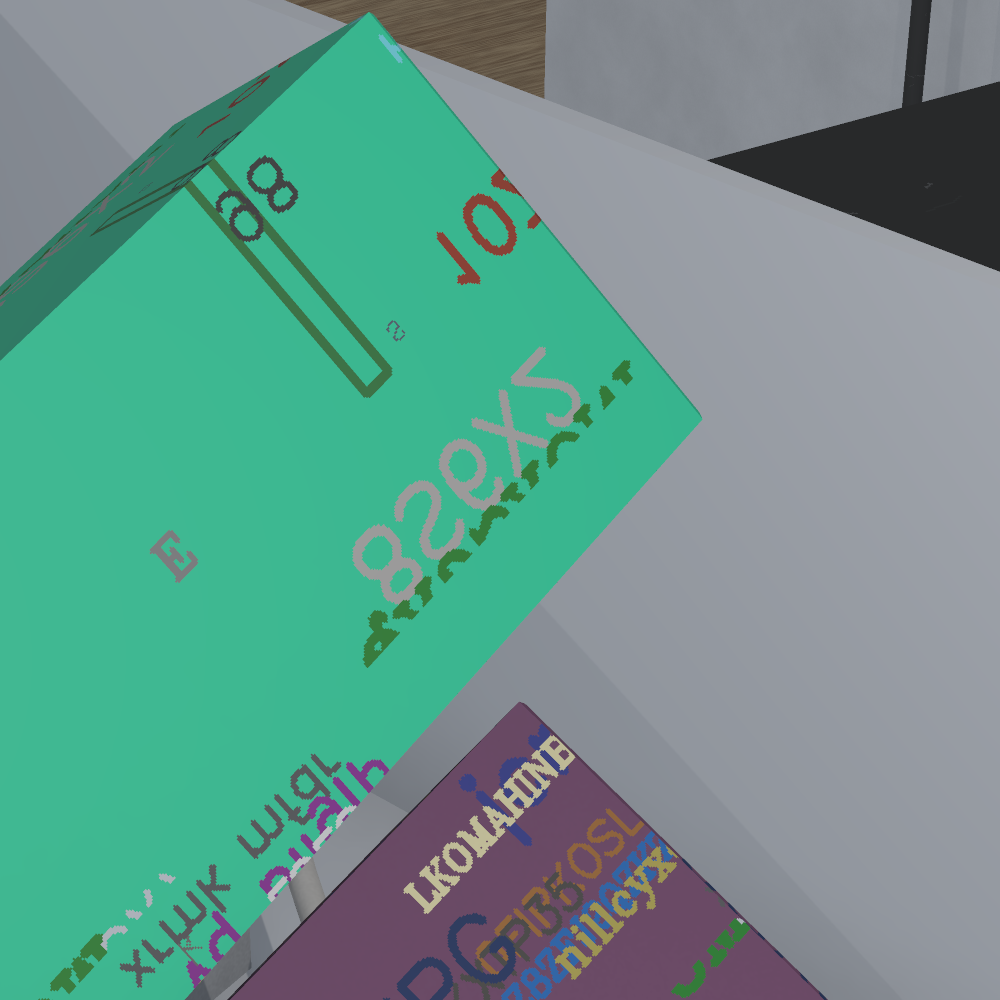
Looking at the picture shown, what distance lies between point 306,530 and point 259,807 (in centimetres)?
3.7

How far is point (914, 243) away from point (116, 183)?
12.4cm

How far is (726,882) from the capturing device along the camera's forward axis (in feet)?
1.900

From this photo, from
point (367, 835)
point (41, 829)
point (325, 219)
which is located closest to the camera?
point (41, 829)

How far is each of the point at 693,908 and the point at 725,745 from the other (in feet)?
0.478

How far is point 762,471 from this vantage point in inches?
20.79

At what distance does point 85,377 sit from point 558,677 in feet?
0.667

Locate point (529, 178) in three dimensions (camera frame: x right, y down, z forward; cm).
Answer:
(0.5, -5.5, 53.5)

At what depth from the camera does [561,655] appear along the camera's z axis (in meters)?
0.583

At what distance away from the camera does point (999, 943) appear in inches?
21.21

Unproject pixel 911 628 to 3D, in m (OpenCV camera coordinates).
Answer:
(0.068, 0.021, 0.521)

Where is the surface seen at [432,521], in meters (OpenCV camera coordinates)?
(-0.009, 0.003, 0.421)

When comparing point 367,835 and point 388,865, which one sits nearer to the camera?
point 388,865

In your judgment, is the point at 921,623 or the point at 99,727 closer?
the point at 99,727

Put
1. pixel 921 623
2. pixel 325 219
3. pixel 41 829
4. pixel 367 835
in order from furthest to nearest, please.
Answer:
pixel 367 835 > pixel 921 623 > pixel 325 219 > pixel 41 829

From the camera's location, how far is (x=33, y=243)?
63.6 cm

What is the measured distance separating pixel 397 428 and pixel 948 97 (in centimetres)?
53.1

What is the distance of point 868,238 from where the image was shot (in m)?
0.491

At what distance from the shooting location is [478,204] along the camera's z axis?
43.1cm

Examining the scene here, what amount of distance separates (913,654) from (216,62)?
0.556 feet

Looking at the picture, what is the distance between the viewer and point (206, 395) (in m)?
0.407

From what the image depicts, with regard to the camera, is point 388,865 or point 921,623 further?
point 921,623

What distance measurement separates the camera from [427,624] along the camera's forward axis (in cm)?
41.9
